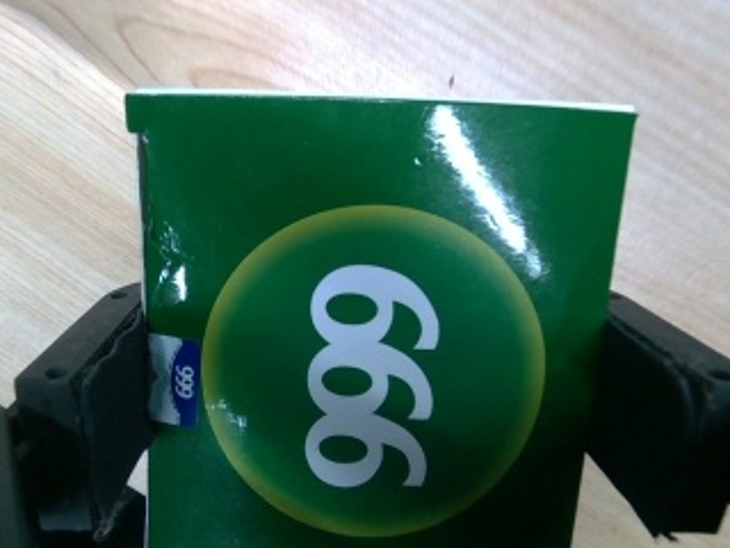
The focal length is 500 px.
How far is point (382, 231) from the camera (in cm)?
7.5
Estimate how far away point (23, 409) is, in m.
0.064
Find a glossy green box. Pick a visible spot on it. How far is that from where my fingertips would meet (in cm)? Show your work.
Where the fingertips would meet: pixel (350, 302), depth ≈ 11.2 cm
Glossy green box: pixel (382, 234), depth ≈ 7.5 cm
Ahead = object depth − fingertip depth = 7.5 − 11.2 = -3.7 cm
Right of the fingertips ≈ 0.2 cm
Down from the fingertips ≈ -1.2 cm
Total distance = √(ahead² + right² + down²) = √((-3.7)² + 0.2² + (-1.2)²) = 3.9 cm
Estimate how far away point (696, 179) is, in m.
0.150
